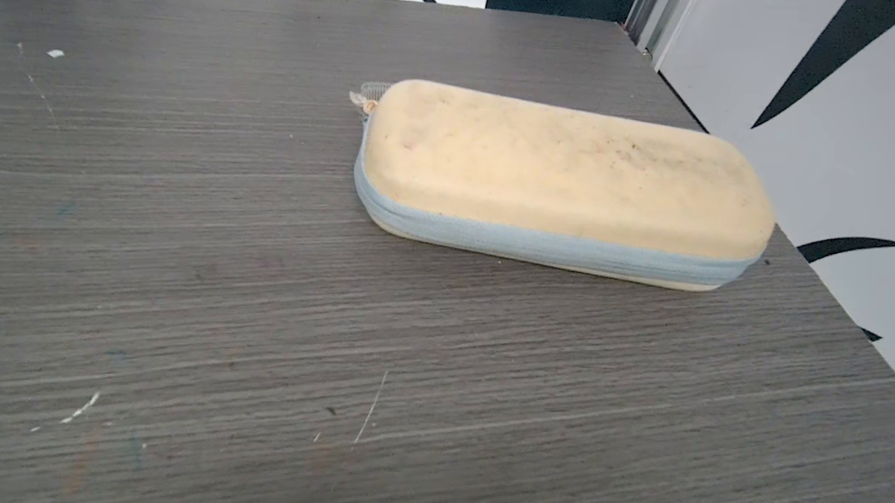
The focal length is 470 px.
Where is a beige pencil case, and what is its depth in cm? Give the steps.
Location: (559, 187)
Edge pixels: (360, 149), (773, 226)
Span in the image = sqrt((773 - 360)^2 + (226 - 149)^2) = 420 px
Real span: about 17.6 cm
Distance from the camera = focal length * real span / span in the image = 470 * 17.6 / 420 = 19.7 cm
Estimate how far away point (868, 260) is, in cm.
28.5
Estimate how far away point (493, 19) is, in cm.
38.1
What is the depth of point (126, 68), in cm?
26.4
